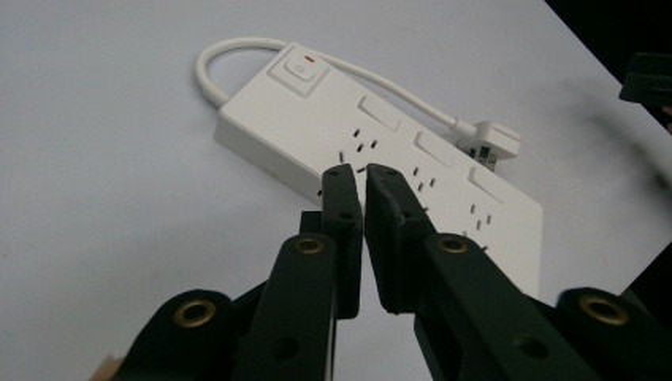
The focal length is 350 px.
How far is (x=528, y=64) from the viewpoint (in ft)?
1.33

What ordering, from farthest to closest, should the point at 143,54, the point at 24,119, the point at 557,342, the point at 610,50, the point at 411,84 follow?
the point at 610,50
the point at 411,84
the point at 143,54
the point at 24,119
the point at 557,342

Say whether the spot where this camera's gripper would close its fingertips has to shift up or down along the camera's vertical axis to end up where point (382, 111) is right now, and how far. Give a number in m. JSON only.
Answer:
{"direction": "up", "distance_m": 0.060}

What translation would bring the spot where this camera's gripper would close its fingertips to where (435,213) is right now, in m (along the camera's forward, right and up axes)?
(0.091, 0.049, -0.006)

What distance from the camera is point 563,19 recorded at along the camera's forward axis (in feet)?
1.75

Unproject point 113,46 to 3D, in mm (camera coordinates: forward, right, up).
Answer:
(207, -135, 87)

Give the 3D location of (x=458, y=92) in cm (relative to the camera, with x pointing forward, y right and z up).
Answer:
(31.9, 11.4, 9.1)

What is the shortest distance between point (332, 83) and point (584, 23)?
0.52 m

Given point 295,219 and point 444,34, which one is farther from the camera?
point 444,34

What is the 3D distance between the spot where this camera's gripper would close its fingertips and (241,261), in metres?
0.09

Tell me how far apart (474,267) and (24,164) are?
198 mm

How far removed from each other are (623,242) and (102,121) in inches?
16.41

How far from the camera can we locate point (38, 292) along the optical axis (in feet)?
0.46

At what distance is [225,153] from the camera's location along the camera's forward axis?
0.20 metres

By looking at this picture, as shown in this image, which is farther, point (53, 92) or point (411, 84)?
point (411, 84)

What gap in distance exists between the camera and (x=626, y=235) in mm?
318

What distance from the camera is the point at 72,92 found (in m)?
0.18

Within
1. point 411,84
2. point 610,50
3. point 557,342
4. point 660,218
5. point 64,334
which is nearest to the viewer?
point 557,342

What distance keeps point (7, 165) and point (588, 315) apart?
8.67 inches

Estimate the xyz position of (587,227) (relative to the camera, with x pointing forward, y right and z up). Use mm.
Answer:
(300, 220, -32)

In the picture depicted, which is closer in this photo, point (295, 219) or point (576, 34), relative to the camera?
point (295, 219)

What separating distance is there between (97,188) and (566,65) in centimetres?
53.1

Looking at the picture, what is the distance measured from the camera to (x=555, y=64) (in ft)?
1.43

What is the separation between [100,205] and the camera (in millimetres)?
163

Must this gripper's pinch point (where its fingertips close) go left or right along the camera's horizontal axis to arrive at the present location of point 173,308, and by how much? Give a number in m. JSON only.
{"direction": "left", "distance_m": 0.037}

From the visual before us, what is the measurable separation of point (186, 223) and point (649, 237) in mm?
412

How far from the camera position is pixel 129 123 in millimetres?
188
